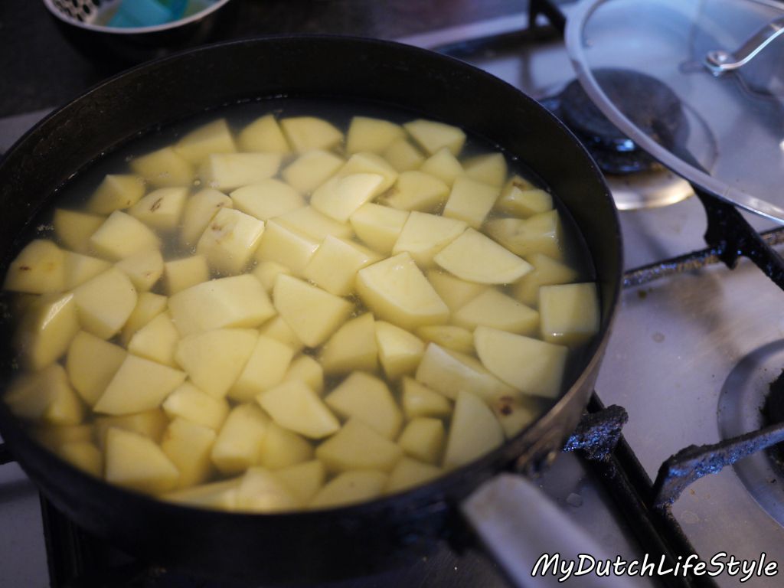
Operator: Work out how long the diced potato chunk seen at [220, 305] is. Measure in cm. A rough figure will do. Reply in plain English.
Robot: The true length of the diced potato chunk seen at [220, 305], not its pixel size, is 4 cm.
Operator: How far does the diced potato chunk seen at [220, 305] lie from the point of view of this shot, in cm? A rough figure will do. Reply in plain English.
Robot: Measured from the camera, the diced potato chunk seen at [220, 305] is 46 cm away.
